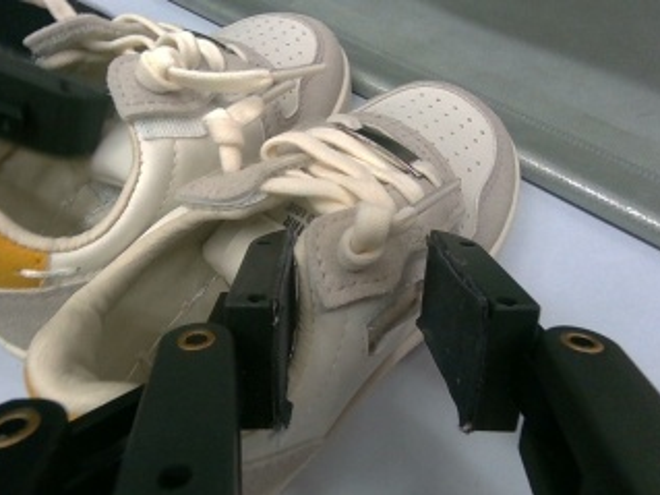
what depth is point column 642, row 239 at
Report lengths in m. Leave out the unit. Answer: 0.161
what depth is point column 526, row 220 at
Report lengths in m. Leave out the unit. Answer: 0.167
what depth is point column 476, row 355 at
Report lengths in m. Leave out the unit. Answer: 0.074
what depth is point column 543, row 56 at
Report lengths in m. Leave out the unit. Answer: 0.208
